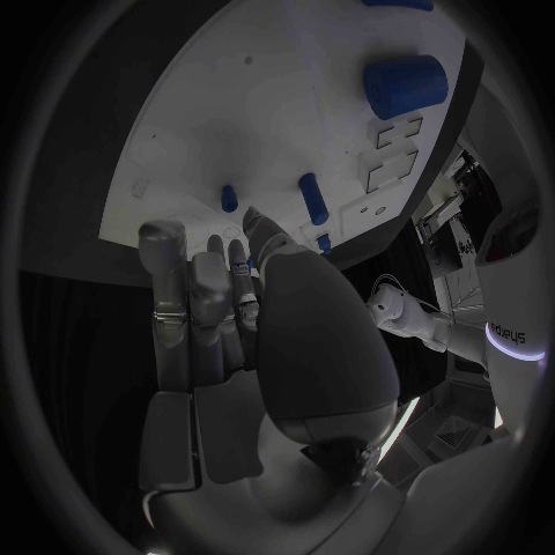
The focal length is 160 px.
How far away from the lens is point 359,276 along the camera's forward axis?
124.1 centimetres

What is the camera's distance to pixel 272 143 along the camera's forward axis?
0.097 m

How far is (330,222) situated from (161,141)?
232 mm

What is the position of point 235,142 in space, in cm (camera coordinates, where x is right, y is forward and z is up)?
(-2.5, 8.7, 7.1)

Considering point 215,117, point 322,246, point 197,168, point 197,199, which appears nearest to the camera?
point 215,117

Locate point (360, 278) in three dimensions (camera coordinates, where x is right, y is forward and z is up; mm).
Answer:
(756, 1241, -9)

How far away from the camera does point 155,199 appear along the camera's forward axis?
10.4 centimetres

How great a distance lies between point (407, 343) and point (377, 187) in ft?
4.677

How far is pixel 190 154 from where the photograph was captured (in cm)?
8.1

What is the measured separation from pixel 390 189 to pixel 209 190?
0.245m

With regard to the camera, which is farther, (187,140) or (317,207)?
(317,207)

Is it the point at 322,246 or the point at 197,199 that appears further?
the point at 322,246

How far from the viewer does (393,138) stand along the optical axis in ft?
0.319

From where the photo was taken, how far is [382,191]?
7.29 inches

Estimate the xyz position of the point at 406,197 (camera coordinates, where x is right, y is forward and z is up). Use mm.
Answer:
(262, 226, 126)

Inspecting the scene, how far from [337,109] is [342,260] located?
1.605 feet

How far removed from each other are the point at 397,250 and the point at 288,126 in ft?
4.935

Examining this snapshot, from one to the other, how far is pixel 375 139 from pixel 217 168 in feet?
0.447

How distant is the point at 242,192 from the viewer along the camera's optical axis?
12.9 cm

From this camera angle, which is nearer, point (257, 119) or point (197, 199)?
point (257, 119)

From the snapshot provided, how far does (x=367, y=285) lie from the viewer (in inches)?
48.20

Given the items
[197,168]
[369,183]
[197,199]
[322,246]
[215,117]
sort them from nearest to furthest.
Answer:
[215,117]
[197,168]
[197,199]
[369,183]
[322,246]

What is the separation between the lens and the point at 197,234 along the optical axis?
0.538ft
